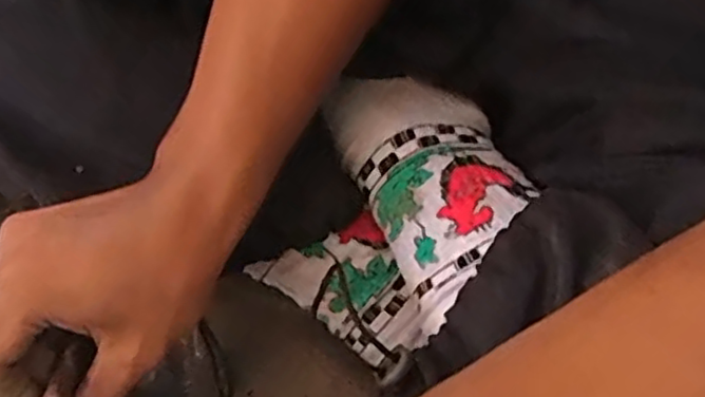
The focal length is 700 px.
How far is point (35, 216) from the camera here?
12.02 inches

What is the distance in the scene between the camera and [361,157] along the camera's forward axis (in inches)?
15.02

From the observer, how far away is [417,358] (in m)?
0.318

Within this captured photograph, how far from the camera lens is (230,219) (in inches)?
12.35

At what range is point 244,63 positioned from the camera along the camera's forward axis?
311 millimetres

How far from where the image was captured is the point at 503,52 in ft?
1.217

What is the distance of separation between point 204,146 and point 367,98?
108 millimetres

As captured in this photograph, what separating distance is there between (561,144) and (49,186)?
0.918 feet

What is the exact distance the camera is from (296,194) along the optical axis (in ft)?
1.268

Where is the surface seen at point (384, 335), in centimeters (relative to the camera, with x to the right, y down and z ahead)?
(1.7, 7.5, 38.3)

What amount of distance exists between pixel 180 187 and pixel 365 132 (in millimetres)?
114

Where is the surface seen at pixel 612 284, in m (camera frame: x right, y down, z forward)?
(0.084, 0.029, 0.238)

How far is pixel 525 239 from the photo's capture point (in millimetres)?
315

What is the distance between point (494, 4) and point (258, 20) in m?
0.119

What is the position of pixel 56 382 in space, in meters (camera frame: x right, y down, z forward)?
(-0.136, 0.084, 0.304)

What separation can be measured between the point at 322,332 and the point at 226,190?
0.542ft

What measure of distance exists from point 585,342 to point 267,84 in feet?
0.567

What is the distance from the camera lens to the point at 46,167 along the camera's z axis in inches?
14.92
